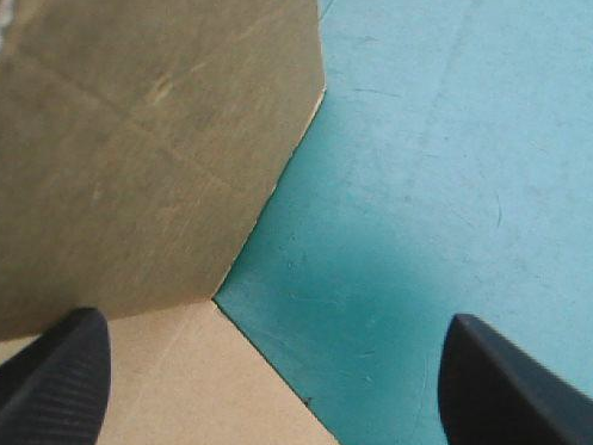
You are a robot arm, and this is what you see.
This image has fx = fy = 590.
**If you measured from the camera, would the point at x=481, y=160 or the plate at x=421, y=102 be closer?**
I can't answer that: there isn't a plate in the photo.

**How far is the point at x=130, y=14 from me, looking through this camera?**
Around 8.0 centimetres.

**Does this frame include the box?**
yes

